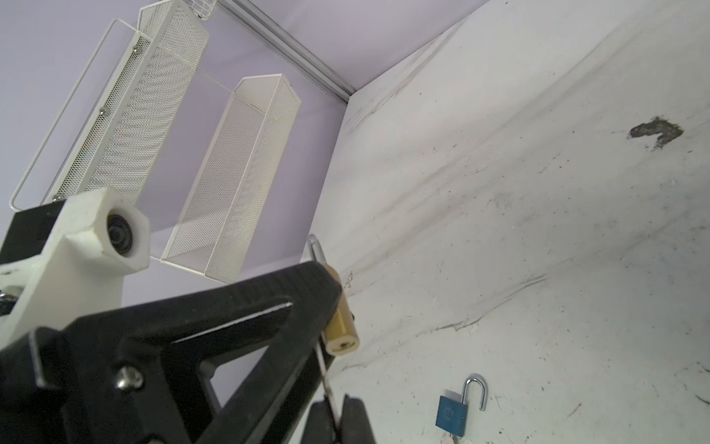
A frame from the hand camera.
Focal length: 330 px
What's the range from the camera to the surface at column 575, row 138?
about 31.9 cm
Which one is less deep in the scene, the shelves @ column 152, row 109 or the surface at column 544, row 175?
the surface at column 544, row 175
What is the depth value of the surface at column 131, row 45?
about 52.6 cm
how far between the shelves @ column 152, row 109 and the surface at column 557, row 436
about 55.0 cm
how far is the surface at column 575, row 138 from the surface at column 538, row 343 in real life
about 17.6 cm
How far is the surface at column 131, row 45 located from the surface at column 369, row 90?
about 43.1 cm
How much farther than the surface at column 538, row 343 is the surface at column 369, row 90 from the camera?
about 42.3 cm
